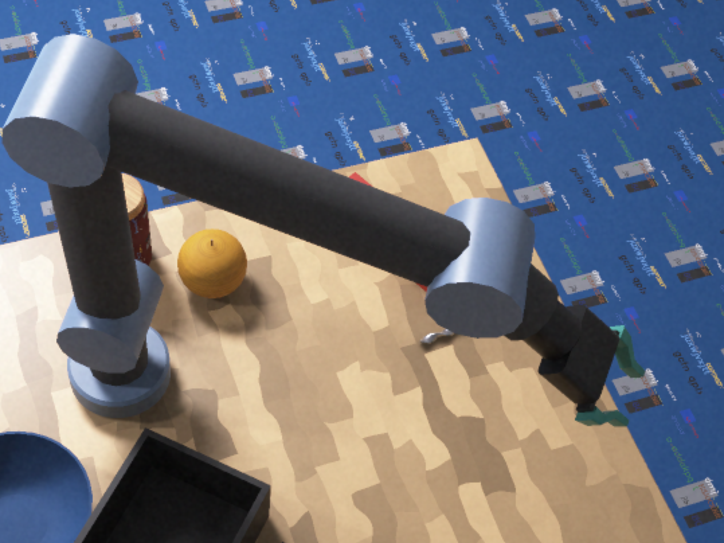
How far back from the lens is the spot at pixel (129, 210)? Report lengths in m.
In this image, the depth of the spot at pixel (129, 210) is roughly 1.38 m.
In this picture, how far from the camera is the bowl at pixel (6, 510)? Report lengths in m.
Looking through the camera, the bowl at pixel (6, 510) is about 1.30 m away.
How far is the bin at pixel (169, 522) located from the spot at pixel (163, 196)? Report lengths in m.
The segment joining the bin at pixel (169, 522) and the spot at pixel (163, 196) has a length of 1.32 m.
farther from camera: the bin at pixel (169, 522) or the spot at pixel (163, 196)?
Of the bin at pixel (169, 522) and the spot at pixel (163, 196), the one farther from the camera is the spot at pixel (163, 196).
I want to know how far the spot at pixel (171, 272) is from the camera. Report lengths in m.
The distance between the lens and the spot at pixel (171, 272) is 1.49 m.
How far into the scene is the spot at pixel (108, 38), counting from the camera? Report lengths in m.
The estimated depth of the spot at pixel (108, 38) from the camera is 2.79 m.
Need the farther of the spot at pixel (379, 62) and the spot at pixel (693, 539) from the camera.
Depth comparison of the spot at pixel (379, 62) and the spot at pixel (693, 539): the farther is the spot at pixel (379, 62).
